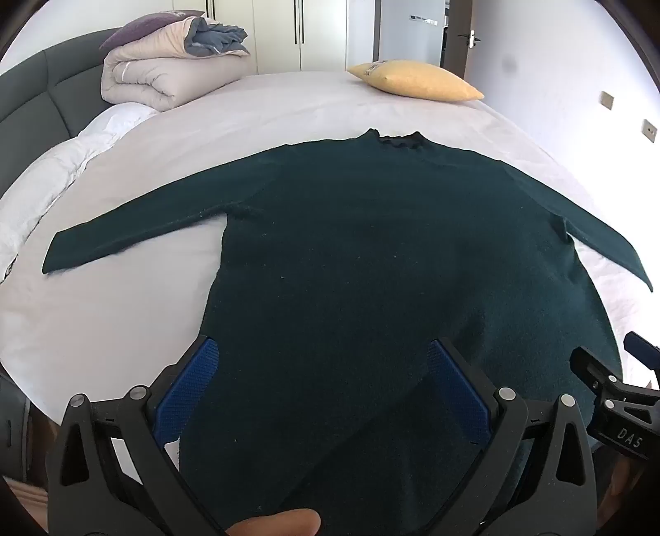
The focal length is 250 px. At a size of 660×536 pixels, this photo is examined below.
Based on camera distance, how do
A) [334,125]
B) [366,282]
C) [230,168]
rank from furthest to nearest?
[334,125] > [230,168] > [366,282]

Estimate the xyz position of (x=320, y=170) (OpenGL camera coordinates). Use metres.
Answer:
(0.001, 0.125, -0.315)

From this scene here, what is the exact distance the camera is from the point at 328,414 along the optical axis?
142 millimetres

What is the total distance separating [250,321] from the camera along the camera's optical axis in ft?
0.612

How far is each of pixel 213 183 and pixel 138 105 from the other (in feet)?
3.740

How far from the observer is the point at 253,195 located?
0.287 metres

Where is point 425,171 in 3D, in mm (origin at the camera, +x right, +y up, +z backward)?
(150, 136, -322)

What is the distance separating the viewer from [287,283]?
0.682 ft

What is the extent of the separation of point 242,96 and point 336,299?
92.6 centimetres

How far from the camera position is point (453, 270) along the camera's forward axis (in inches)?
8.38

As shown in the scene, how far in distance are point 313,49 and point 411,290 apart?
103.24 inches

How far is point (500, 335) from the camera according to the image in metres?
0.164

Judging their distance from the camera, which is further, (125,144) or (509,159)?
(125,144)

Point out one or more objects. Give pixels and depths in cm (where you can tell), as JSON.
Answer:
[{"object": "yellow pillow", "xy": [416, 80], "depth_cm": 67.2}, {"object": "dark grey padded headboard", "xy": [37, 99]}, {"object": "bed", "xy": [288, 112], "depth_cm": 56.7}]

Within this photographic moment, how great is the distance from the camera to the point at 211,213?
10.82 inches

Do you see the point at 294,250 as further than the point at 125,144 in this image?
No

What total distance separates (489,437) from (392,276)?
0.166 meters

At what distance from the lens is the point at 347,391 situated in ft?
0.496
